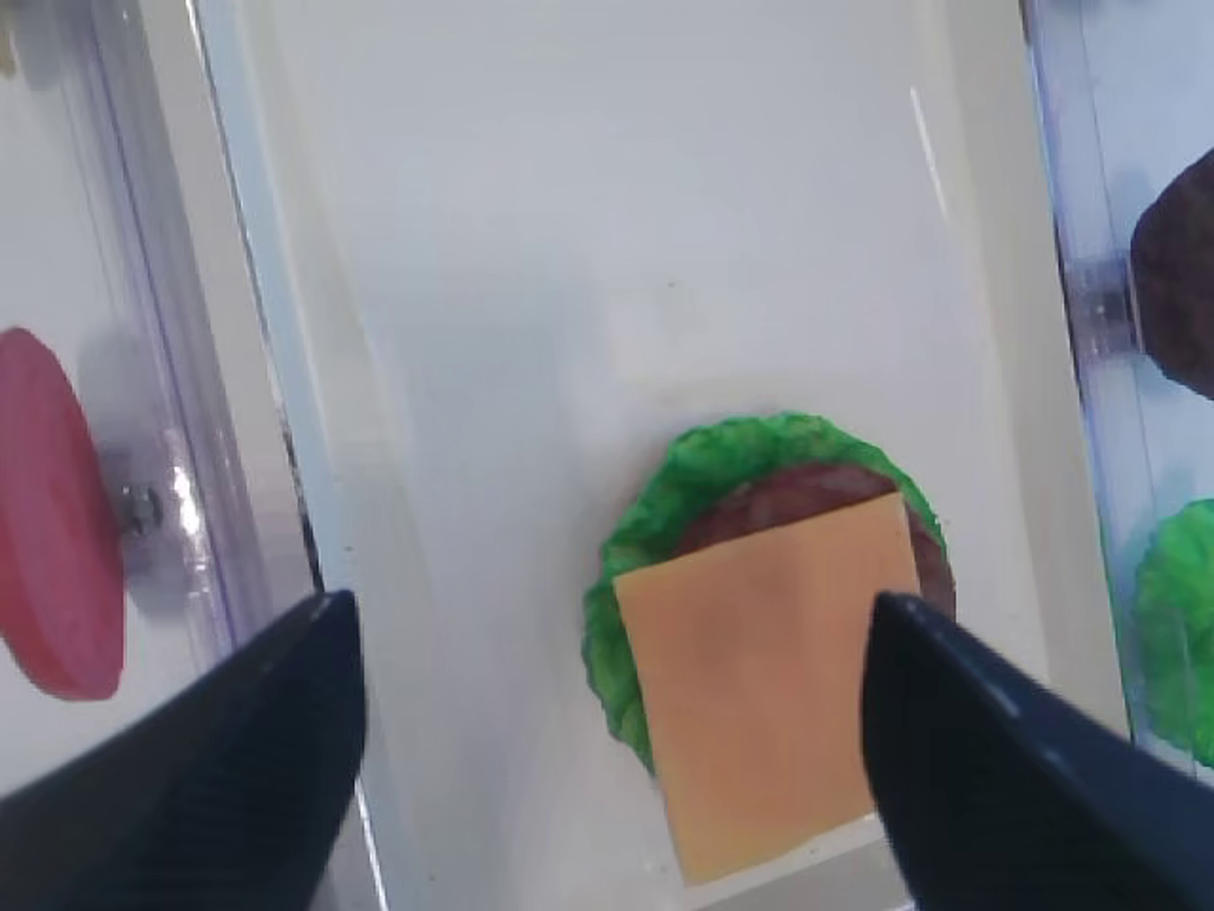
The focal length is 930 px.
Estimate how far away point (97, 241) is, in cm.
24.7
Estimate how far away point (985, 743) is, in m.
0.087
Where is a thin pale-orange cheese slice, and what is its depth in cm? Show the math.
Position in the image: (748, 627)
Endpoints: (754, 536), (827, 829)
Apparent span = sqrt((827 - 754)^2 + (829 - 536)^2) = 302 px
True span ≈ 8.1 cm
Distance from the camera = focal length * true span / apparent span = 930 * 8.1 / 302 = 24.9 cm
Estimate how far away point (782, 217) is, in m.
0.303
